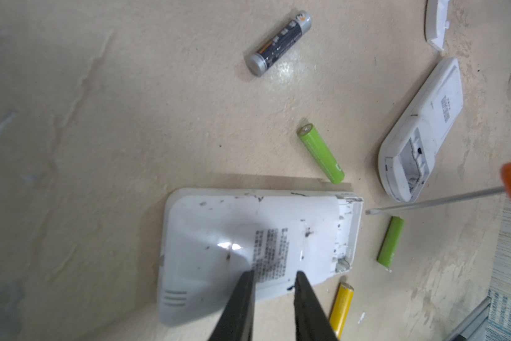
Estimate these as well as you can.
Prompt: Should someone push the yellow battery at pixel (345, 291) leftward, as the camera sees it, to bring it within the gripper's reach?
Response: Yes.

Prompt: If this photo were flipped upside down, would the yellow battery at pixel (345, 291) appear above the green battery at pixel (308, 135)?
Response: Yes.

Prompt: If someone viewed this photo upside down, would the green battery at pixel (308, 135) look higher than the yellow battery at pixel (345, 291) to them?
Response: No.

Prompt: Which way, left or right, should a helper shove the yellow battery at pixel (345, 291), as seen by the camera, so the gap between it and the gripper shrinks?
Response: Left.

